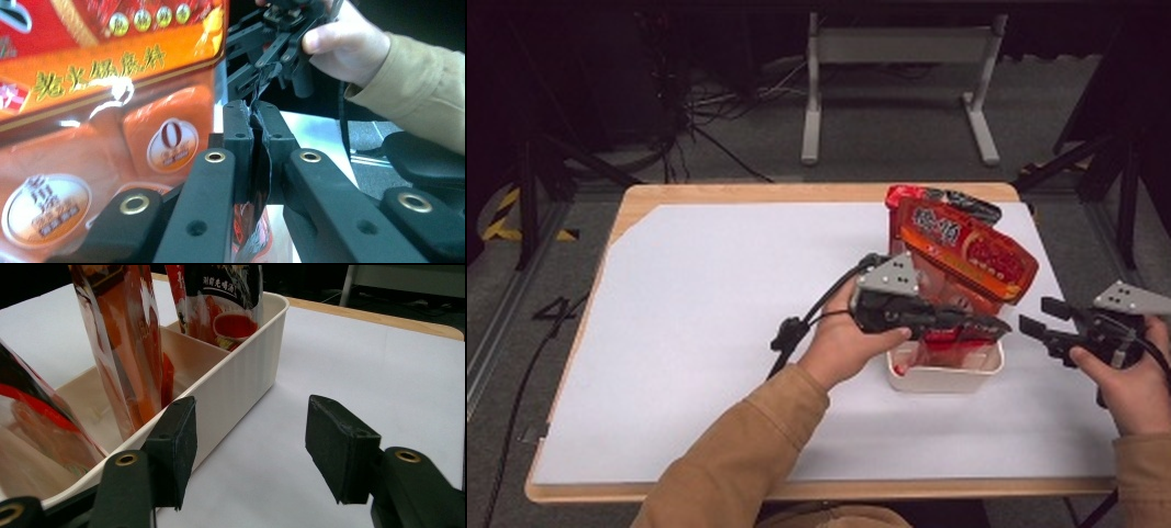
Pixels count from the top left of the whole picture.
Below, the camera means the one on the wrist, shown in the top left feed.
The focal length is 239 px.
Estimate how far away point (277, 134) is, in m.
0.091
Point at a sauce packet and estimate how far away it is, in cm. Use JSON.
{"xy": [258, 180], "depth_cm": 9.2}
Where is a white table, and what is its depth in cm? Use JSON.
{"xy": [316, 132], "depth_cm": 35.9}
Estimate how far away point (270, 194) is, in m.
0.089
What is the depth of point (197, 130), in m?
0.157
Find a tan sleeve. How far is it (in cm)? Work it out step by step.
Position in the image: (422, 88)
Edge pixels: (403, 128), (436, 47)
Apparent size = √((436 − 403)² + (128 − 47)²) = 87 px
Real size ≈ 10.1 cm
Distance = focal length × real size / apparent size = 239 × 10.1 / 87 = 27.7 cm
